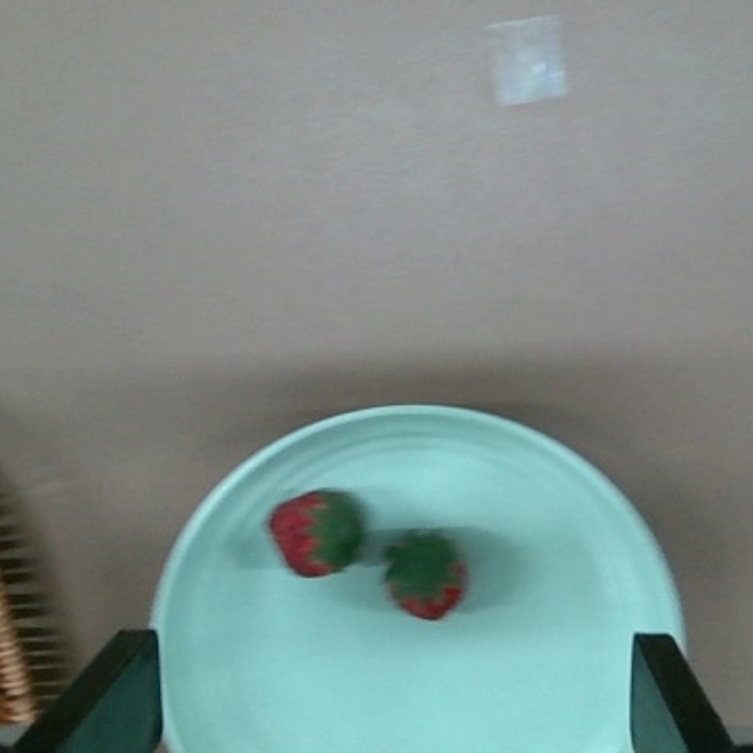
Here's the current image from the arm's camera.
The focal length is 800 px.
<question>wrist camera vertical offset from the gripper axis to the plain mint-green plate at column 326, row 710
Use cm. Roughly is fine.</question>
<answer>Down by 10 cm.</answer>
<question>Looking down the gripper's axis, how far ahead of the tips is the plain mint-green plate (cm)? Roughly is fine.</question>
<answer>Approx. 15 cm.</answer>
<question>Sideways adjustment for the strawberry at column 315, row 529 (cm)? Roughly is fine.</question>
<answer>Left by 4 cm.</answer>
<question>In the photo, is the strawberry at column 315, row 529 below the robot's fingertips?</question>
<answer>No.</answer>
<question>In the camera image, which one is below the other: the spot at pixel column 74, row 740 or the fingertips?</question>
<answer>The spot at pixel column 74, row 740.</answer>
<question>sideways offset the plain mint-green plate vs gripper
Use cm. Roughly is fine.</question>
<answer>Left by 4 cm.</answer>
